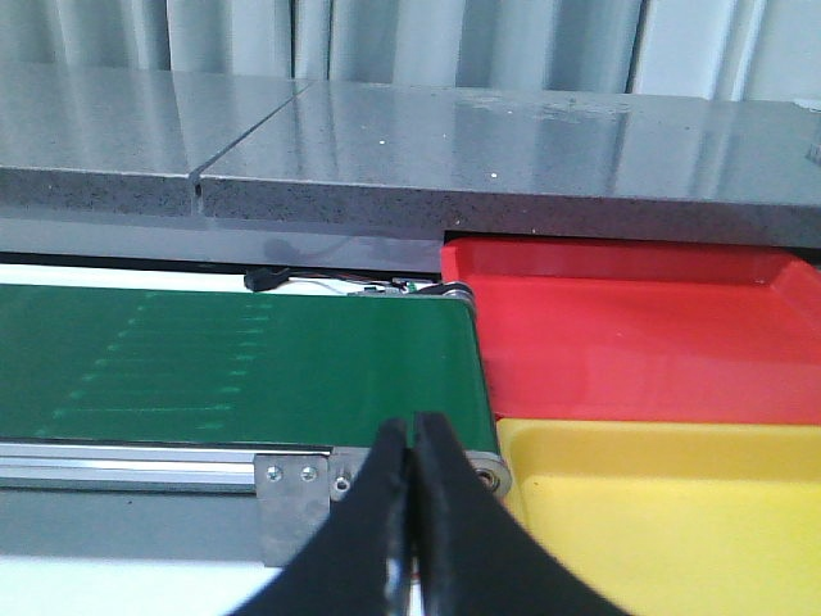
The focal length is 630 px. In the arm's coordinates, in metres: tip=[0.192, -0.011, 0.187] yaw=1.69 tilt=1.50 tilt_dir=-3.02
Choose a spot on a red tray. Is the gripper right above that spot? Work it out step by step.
Red tray: at (642, 334)
Spot straight below the gripper: below the picture
Error right in the picture ≈ 0.186 m
Error up in the picture ≈ 0.357 m
Picture right, in the arm's axes = (cos(yaw), sin(yaw)) = (cos(1.69), sin(1.69)) = (-0.119, 0.993)
Picture up, in the arm's axes = (-sin(yaw), cos(yaw)) = (-0.993, -0.119)
Move = error right × picture right + error up × picture up = 0.186 × (-0.119, 0.993) + 0.357 × (-0.993, -0.119) = (-0.377, 0.142) m
New position = tip + move = (0.192, -0.011) + (-0.377, 0.142) = (-0.185, 0.131) m
Distance to move = √((-0.377)² + 0.142²) = 0.403 m
Lined up (within 0.02 m)? 0.403 ≥ 0.02, so no
